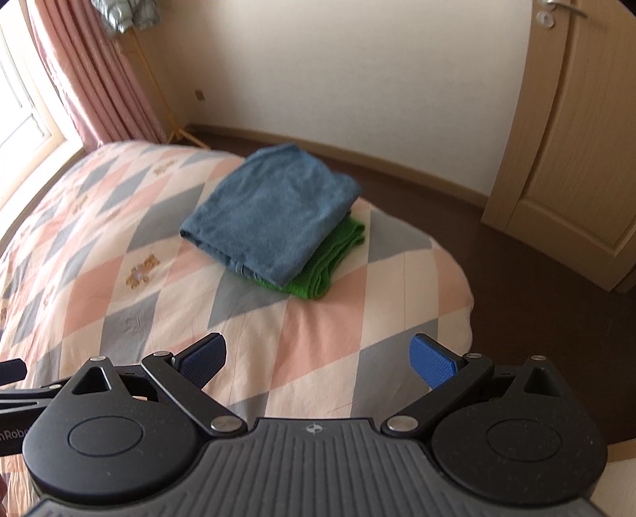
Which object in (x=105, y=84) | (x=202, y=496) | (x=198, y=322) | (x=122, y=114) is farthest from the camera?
(x=122, y=114)

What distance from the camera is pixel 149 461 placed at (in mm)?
42

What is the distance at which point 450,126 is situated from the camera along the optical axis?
1019 millimetres

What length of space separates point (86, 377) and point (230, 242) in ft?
1.207

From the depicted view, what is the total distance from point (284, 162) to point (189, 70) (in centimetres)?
171.2

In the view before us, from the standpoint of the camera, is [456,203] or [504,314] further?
[456,203]

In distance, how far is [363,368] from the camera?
1.146 ft

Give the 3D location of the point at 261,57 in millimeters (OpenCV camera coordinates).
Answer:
(-270, -1072, 1224)

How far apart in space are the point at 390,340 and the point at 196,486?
35.2cm

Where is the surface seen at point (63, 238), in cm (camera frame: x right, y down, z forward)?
(-76.0, -8.8, 65.7)

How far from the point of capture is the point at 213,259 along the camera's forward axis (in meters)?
0.498

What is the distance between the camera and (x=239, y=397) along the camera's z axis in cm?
36.4

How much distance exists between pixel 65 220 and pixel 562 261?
189.3 centimetres

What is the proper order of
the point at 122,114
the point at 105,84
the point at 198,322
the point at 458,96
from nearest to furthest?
the point at 198,322
the point at 458,96
the point at 105,84
the point at 122,114

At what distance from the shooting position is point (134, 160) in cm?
78.9

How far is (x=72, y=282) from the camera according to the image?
0.485m

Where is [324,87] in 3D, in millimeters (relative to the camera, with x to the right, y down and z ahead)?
(45, -845, 1215)

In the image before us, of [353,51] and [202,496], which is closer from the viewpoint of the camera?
[202,496]

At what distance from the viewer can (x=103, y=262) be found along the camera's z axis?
50.9 cm

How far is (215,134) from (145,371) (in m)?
2.267

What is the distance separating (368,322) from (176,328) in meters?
0.299

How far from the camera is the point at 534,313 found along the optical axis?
874 mm
